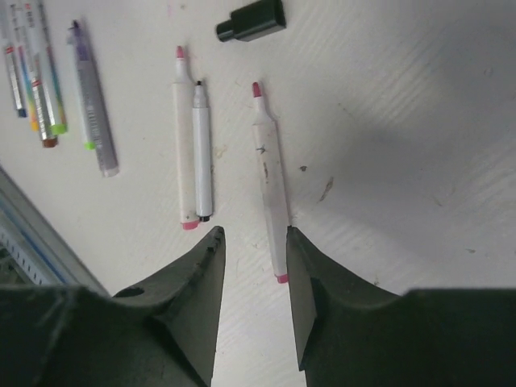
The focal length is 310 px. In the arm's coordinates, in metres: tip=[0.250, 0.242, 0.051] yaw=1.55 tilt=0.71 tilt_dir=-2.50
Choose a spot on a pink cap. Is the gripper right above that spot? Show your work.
Pink cap: pixel (189, 226)
Spot straight below the gripper: (281, 212)
Error right in the image ≈ -0.065 m
Error up in the image ≈ -0.021 m
Image right, in the arm's axes = (cos(yaw), sin(yaw)) = (cos(1.55), sin(1.55)) = (0.021, 1.000)
Image up, in the arm's axes = (-sin(yaw), cos(yaw)) = (-1.000, 0.021)
Move = error right * image right + error up * image up = -0.065 * (0.021, 1.000) + (-0.021) * (-1.000, 0.021) = (0.020, -0.065) m
Target = tip + move = (0.250, 0.242) + (0.020, -0.065) = (0.270, 0.177) m
Distance to move = sqrt(0.020^2 + (-0.065)^2) = 0.068 m
Lined up (within 0.02 m)? 0.068 >= 0.02, so no
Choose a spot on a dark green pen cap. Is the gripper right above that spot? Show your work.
Dark green pen cap: pixel (262, 18)
Spot straight below the gripper: (281, 212)
Error right in the image ≈ -0.010 m
Error up in the image ≈ 0.096 m
Image right, in the arm's axes = (cos(yaw), sin(yaw)) = (cos(1.55), sin(1.55)) = (0.021, 1.000)
Image up, in the arm's axes = (-sin(yaw), cos(yaw)) = (-1.000, 0.021)
Move = error right * image right + error up * image up = -0.010 * (0.021, 1.000) + 0.096 * (-1.000, 0.021) = (-0.096, -0.008) m
Target = tip + move = (0.250, 0.242) + (-0.096, -0.008) = (0.154, 0.234) m
Distance to move = sqrt((-0.096)^2 + (-0.008)^2) = 0.096 m
Lined up (within 0.02 m)? 0.096 >= 0.02, so no
